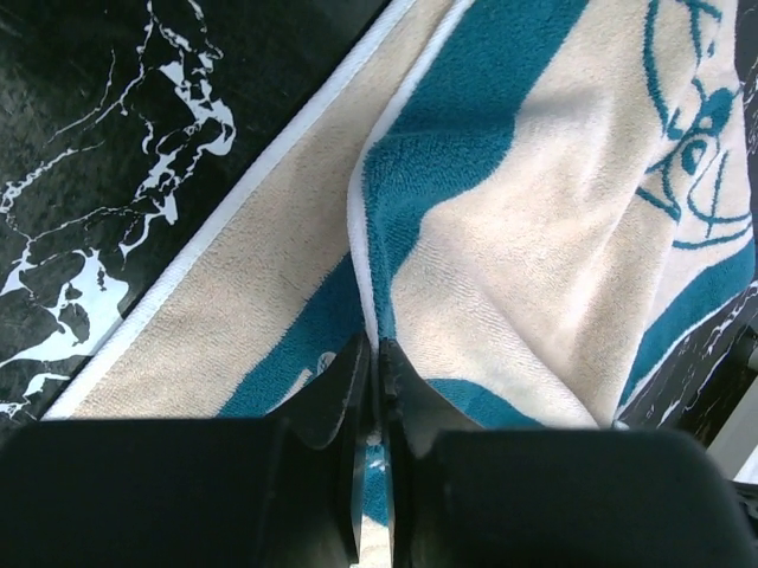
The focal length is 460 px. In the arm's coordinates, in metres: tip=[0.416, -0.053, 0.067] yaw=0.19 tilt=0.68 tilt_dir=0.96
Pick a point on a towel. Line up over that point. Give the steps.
Towel: at (509, 237)
Spot straight below the gripper: (308, 287)
Offset right in the picture ~ 0.101 m
Offset up in the picture ~ 0.011 m
Picture right, in the arm's axes = (cos(yaw), sin(yaw)) = (cos(0.19), sin(0.19)) = (0.982, 0.189)
Picture up, in the arm's axes = (-sin(yaw), cos(yaw)) = (-0.189, 0.982)
Move = offset right * picture right + offset up * picture up = 0.101 * (0.982, 0.189) + 0.011 * (-0.189, 0.982) = (0.097, 0.030) m
Target = tip + move = (0.416, -0.053) + (0.097, 0.030) = (0.513, -0.023) m
Distance to move = sqrt(0.097**2 + 0.030**2) = 0.102 m
Lined up before the move (within 0.02 m)? 0.102 >= 0.02, so no
